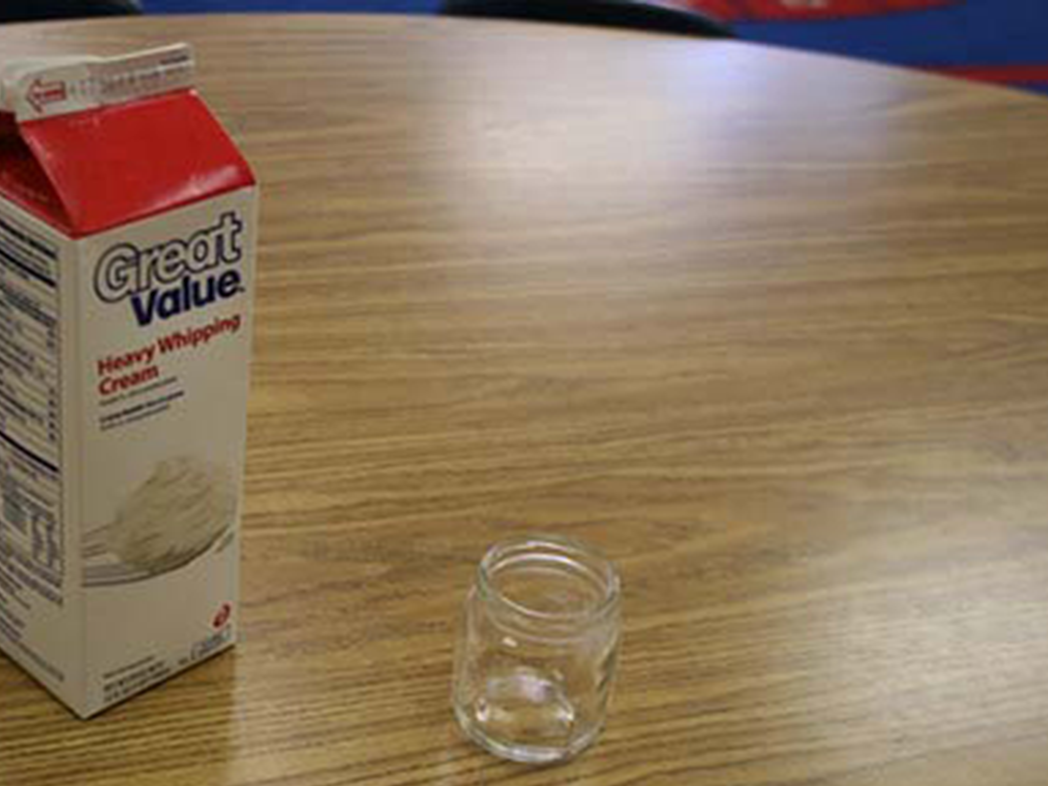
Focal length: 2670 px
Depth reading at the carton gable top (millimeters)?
814 mm or so.
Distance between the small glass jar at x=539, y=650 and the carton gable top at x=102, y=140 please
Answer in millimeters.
My estimate is 240 mm.
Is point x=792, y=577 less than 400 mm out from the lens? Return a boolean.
False
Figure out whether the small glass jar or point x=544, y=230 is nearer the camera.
The small glass jar is nearer.
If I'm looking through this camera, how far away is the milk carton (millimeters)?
835 mm from the camera.
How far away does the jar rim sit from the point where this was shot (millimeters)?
958 mm from the camera.
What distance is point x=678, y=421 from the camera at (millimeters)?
Depth: 1110 mm.
